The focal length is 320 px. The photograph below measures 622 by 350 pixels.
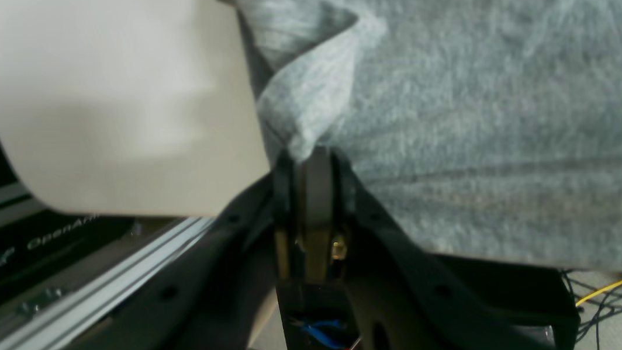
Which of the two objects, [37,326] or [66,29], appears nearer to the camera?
[66,29]

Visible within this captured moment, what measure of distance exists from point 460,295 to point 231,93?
15.0 centimetres

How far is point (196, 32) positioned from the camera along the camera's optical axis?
0.169m

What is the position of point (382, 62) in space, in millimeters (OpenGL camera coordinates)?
(29, 45, -130)

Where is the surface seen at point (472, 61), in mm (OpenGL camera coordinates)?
(62, 44, -123)

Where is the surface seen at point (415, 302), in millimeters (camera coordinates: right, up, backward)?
(20, -25, -60)

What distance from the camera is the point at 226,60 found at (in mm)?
169

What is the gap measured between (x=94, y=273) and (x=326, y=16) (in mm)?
500

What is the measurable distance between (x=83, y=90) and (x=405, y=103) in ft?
0.697

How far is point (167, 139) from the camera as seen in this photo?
20.3cm

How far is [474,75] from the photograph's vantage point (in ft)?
0.410

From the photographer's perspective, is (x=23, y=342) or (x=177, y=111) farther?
(x=23, y=342)

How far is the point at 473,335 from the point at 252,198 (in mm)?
64

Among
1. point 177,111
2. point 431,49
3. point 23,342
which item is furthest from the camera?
point 23,342

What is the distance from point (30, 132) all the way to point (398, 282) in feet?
1.012

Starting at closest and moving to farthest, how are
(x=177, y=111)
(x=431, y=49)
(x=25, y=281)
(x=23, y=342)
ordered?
(x=431, y=49) → (x=177, y=111) → (x=23, y=342) → (x=25, y=281)

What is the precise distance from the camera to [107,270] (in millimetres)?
455

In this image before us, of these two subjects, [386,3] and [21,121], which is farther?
[21,121]

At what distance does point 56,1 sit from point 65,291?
0.381m

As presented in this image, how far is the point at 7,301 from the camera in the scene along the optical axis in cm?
80.4

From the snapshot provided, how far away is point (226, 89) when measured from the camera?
6.88 inches

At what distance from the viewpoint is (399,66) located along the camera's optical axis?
12.9 centimetres

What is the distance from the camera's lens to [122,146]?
8.65 inches
